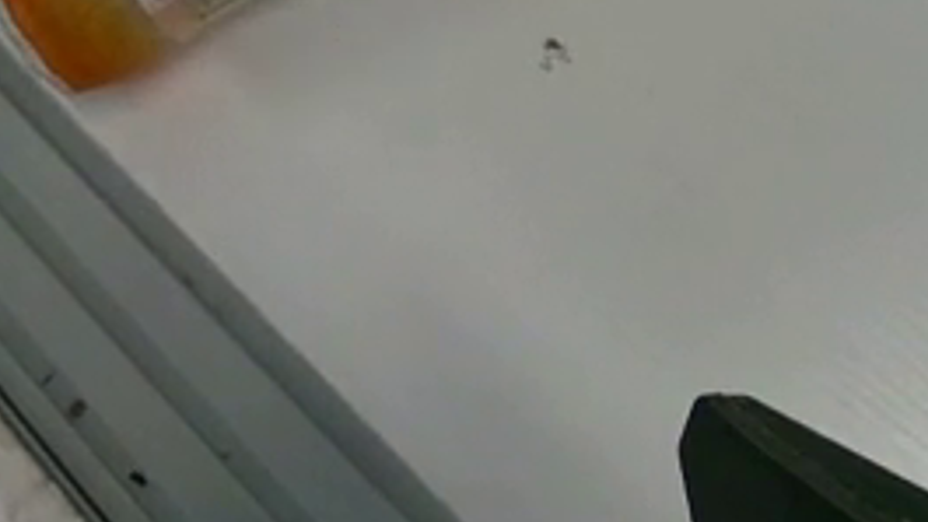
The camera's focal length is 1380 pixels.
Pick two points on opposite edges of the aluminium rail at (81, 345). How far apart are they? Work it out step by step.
Actual size ≈ 8.2 cm
Edge pixels: (8, 417), (189, 242)
Apparent size = sqrt((189 - 8)^2 + (417 - 242)^2) = 252 px
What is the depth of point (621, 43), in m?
0.393
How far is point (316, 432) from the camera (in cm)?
40.0
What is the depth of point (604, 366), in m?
0.373
